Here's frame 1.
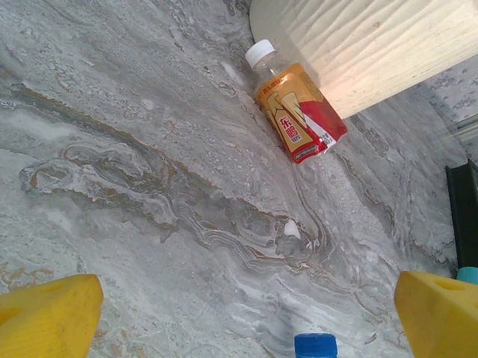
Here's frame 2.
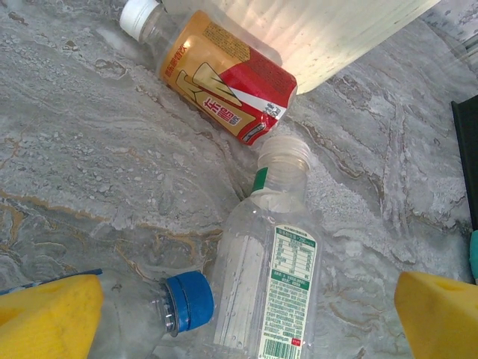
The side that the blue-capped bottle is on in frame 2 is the left.
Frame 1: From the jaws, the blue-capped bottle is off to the right as seen in the photo.
